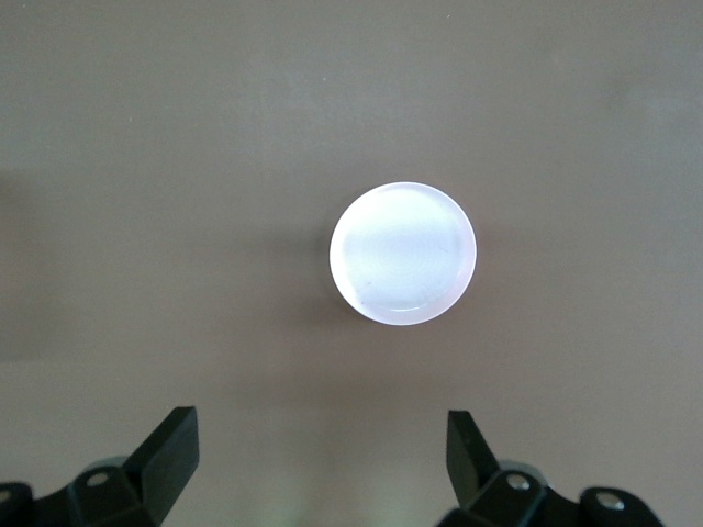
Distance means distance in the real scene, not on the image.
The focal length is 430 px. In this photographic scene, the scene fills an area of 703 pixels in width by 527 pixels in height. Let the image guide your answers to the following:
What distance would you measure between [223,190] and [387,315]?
0.26 meters

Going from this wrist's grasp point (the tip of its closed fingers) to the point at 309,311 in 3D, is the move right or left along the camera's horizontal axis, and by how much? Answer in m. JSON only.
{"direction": "left", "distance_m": 0.050}

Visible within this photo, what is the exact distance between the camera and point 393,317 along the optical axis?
560 mm

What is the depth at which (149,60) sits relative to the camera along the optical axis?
0.50 m

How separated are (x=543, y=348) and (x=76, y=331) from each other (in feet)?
2.11

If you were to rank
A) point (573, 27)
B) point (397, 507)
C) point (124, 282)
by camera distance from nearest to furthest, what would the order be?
1. point (573, 27)
2. point (124, 282)
3. point (397, 507)

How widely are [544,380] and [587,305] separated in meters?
0.12

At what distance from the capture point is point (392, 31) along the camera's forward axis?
49.8 cm

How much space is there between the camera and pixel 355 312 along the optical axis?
574 mm

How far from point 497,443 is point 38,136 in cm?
73.7

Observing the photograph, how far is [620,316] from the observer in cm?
57.8

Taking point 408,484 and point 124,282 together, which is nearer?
point 124,282

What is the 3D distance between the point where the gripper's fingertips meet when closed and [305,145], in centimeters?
42.0

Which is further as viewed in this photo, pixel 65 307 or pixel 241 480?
pixel 241 480

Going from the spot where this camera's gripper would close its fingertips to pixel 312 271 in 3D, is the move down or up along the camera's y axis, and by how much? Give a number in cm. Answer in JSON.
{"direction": "up", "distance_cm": 5.1}

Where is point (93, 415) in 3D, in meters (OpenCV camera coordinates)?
(-0.372, 0.215, 0.602)

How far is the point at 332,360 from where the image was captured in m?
0.59

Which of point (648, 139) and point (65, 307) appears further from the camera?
point (65, 307)

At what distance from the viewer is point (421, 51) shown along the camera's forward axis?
503 mm

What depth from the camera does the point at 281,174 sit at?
0.53 m

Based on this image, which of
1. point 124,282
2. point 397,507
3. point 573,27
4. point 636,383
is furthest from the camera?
point 397,507

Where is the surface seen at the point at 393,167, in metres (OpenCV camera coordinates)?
(0.050, -0.122, 0.532)

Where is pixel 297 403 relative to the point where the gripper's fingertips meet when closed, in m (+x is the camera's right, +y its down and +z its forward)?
(-0.070, 0.137, 0.439)

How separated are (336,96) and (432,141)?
12.9 cm

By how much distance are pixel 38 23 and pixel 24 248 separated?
0.896ft

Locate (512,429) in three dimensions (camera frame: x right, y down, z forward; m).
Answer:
(0.230, 0.239, 0.614)

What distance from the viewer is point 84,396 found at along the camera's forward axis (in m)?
0.60
